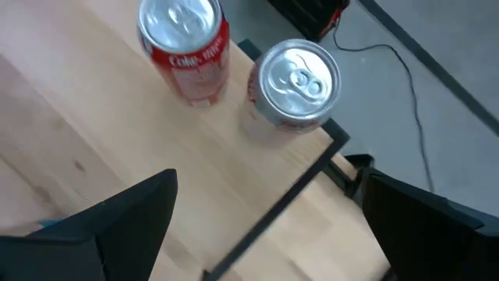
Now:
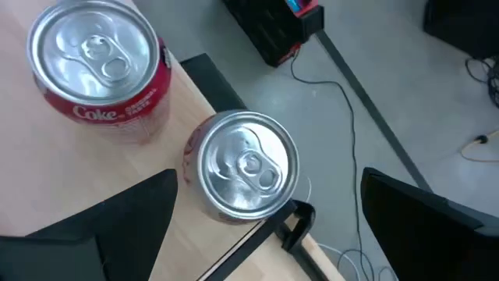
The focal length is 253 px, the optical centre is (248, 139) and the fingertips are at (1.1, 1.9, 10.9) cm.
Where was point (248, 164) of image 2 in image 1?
[298, 79]
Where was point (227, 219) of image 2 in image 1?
[287, 125]
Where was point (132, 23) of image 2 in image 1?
out of view
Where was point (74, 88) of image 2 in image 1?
[168, 43]
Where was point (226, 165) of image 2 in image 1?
[281, 82]
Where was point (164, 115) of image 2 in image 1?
[227, 69]
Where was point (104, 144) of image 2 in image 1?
[182, 106]
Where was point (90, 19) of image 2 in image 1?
out of view
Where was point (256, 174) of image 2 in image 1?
[305, 86]
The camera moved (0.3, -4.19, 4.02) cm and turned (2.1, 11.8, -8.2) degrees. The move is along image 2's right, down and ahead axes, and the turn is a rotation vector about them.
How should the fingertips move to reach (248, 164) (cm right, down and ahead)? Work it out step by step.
In image 1: (298, 79)
Lens distortion: small
Without the rotation = (298, 79) rotated by (-2.1, -11.8, 8.2) degrees = (252, 94)
Parallax in y = 94 - 164 = -70 px
Pixels from centre = 94 - 139 = -45 px
Depth = (focal length * move down - pixels from centre * move ahead) / parallax = (253 * (-4.19) - (-45) * 4.02) / (-70) = (-1060.07 - (-180.9)) / (-70) = -879.17 / (-70) = 12.6 cm
Right of the camera = (x - centre x) * depth / focal length = (248 - 248) * 12.6 / 253 = 0.0 cm
Down from the camera = (y - centre y) * depth / focal length = (164 - 139) * 12.6 / 253 = 1.2 cm
From the fingertips = (right, down, depth) - fingertips = (0.0, 1.2, 12.6) - (1.1, 1.9, 10.9) = (-1.1, -0.7, 1.7) cm
Between the fingers? no
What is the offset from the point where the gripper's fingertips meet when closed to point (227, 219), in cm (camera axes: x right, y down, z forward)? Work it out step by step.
In image 1: (287, 125)
Lens distortion: small
Without the rotation = (287, 125) rotated by (-2.1, -11.8, 8.2) degrees = (236, 136)
Parallax in y = 136 - 219 = -83 px
Pixels from centre = 136 - 139 = -3 px
Depth = (focal length * move down - pixels from centre * move ahead) / parallax = (253 * (-4.19) - (-3) * 4.02) / (-83) = (-1060.07 - (-12.06)) / (-83) = -1048.01 / (-83) = 12.6 cm
Right of the camera = (x - centre x) * depth / focal length = (227 - 248) * 12.6 / 253 = -1.0 cm
Down from the camera = (y - centre y) * depth / focal length = (219 - 139) * 12.6 / 253 = 4.0 cm
From the fingertips = (right, down, depth) - fingertips = (-1.0, 4.0, 12.6) - (1.1, 1.9, 10.9) = (-2.1, 2.1, 1.7) cm
Between the fingers? no
